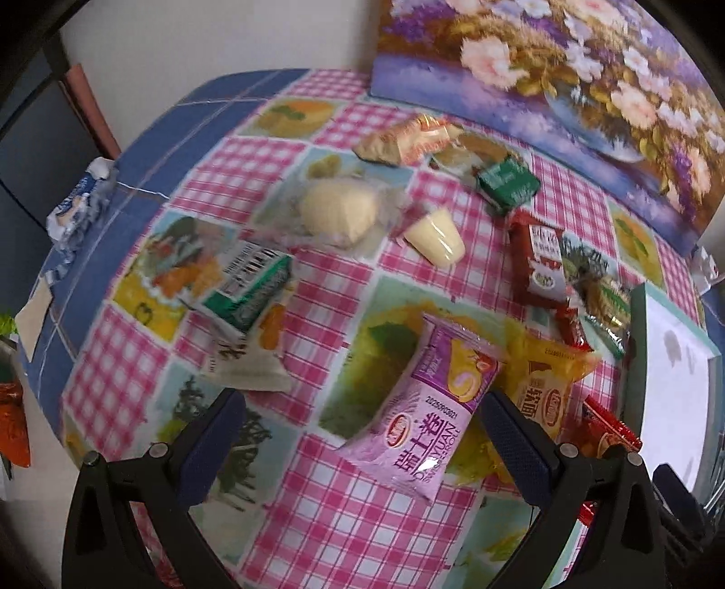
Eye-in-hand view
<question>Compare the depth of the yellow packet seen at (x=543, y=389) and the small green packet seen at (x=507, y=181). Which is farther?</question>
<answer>The small green packet</answer>
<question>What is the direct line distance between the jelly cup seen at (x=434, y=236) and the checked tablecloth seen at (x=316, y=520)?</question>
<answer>20.5 cm</answer>
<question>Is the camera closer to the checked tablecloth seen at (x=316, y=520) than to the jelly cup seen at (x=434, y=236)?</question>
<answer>Yes</answer>
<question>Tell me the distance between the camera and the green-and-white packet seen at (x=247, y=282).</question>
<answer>15.0 cm</answer>
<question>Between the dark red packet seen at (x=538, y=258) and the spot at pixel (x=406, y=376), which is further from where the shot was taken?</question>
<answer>The dark red packet seen at (x=538, y=258)</answer>
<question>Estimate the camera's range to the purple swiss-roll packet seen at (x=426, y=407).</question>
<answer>13.3 cm</answer>
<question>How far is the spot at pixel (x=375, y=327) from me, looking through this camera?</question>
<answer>18.8 cm</answer>
